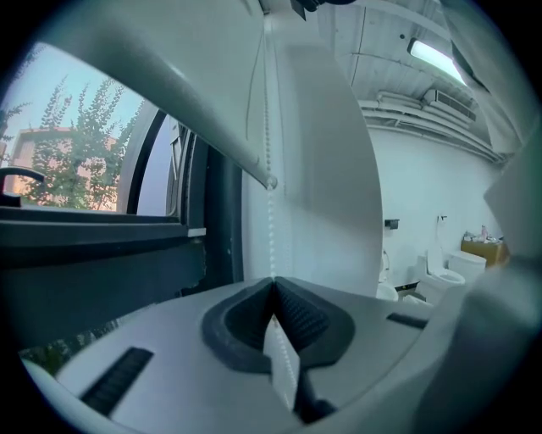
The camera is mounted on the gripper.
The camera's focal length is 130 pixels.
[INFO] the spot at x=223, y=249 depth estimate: 18cm
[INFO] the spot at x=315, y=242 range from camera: 19cm
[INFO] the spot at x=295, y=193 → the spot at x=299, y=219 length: 4cm
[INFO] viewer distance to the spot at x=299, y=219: 19cm
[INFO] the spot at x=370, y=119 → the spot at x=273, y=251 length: 243cm
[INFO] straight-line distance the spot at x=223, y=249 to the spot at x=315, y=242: 14cm
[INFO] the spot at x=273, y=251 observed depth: 20cm
